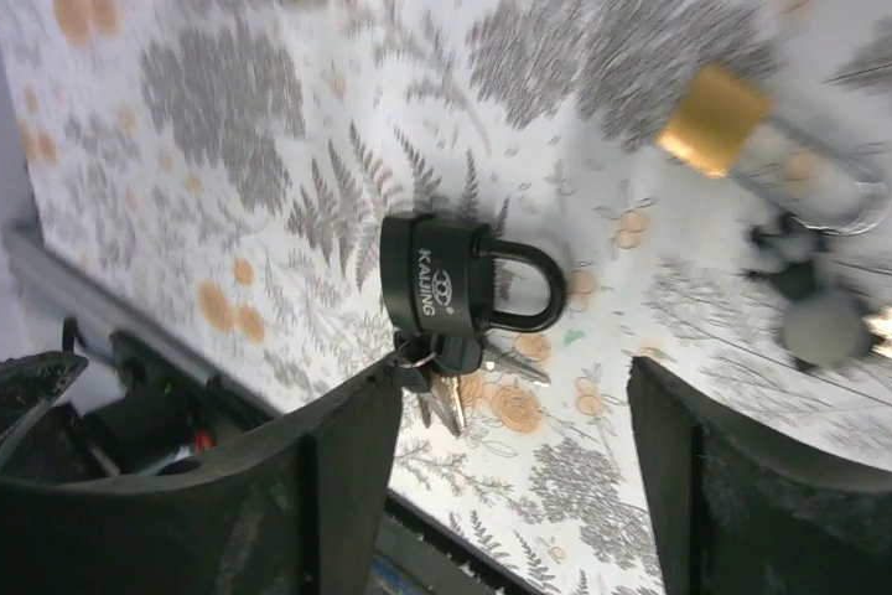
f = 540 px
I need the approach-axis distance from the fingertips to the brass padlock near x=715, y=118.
About 7.7 centimeters.
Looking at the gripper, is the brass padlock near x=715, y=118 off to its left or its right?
Going by the photo, right.
